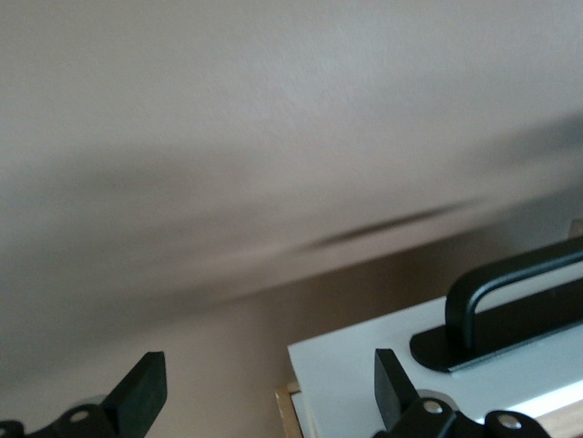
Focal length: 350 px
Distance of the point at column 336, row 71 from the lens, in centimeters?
Approximately 27.1 cm
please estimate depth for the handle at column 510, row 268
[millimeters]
Approximately 161 mm
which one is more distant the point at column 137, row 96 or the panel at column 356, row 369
The point at column 137, row 96
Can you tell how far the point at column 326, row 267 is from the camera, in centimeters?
Approximately 31.2 cm
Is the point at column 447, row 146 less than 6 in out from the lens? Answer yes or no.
No
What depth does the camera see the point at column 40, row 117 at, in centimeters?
Approximately 23.1 cm
